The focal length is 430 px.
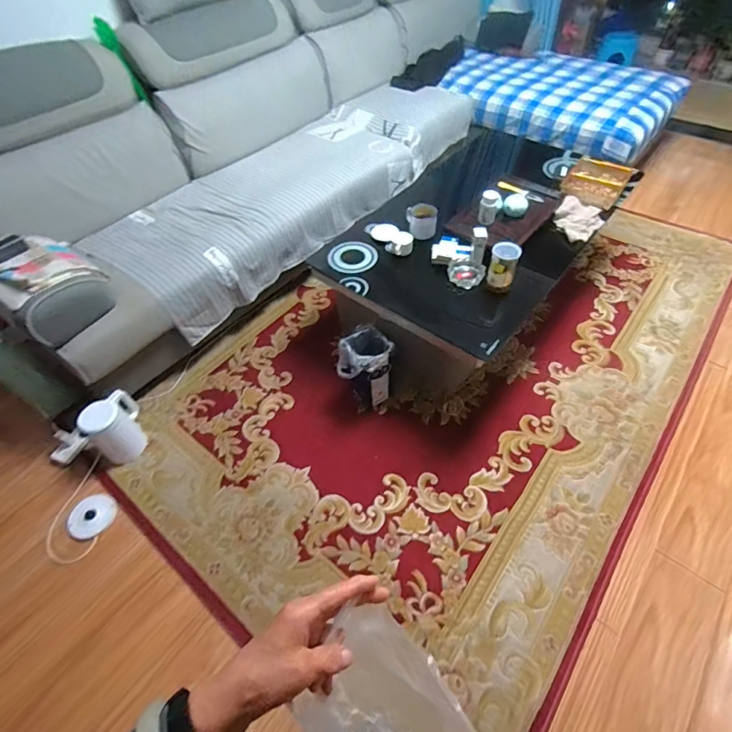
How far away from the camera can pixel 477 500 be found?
142.2 centimetres

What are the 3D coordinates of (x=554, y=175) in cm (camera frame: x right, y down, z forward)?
(81.9, -82.6, 184.3)

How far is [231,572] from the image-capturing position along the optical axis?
1.326 m

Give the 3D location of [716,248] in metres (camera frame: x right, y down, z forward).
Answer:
(1.712, -0.573, 2.075)

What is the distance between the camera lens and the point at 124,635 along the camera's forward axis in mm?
1231

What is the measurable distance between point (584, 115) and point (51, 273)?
2.524 meters

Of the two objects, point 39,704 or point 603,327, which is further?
point 603,327

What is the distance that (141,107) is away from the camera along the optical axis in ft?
5.987

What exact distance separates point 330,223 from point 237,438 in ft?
3.511

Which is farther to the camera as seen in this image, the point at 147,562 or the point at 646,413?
the point at 646,413

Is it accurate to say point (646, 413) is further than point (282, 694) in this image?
Yes

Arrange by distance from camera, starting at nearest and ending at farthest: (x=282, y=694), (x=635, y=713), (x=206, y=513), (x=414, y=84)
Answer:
(x=282, y=694)
(x=635, y=713)
(x=206, y=513)
(x=414, y=84)

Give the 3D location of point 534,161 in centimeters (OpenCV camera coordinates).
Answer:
(97.6, -118.8, 246.7)

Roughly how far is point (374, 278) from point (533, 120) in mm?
1577

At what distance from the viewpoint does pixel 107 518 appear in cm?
143.1

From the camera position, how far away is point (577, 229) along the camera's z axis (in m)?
1.589

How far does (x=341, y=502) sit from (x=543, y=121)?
226.2 centimetres

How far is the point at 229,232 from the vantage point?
1.733 metres

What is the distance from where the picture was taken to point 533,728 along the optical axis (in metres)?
1.074

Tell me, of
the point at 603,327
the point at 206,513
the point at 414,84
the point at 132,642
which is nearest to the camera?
the point at 132,642

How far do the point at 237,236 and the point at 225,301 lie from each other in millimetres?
266

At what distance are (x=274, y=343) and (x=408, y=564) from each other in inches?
41.69

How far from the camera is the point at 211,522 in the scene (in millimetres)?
1421
